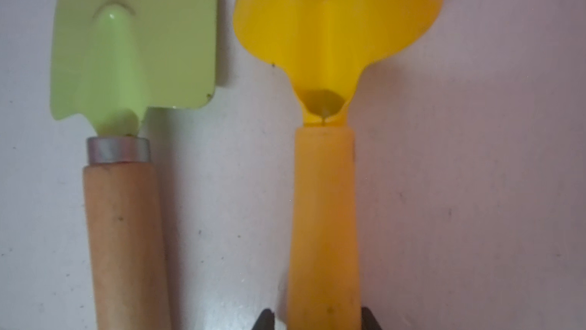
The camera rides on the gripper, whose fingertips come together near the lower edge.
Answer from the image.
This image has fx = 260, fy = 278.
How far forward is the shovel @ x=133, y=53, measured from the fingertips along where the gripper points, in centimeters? That'd be 3.8 cm.
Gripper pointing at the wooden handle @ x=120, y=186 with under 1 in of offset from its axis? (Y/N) N.
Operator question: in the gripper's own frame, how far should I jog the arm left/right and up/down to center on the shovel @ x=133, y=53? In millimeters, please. It's 66 mm to the left and 84 mm up in the gripper's frame.
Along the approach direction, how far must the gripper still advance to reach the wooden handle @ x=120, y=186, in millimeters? 15 mm from the fingertips.
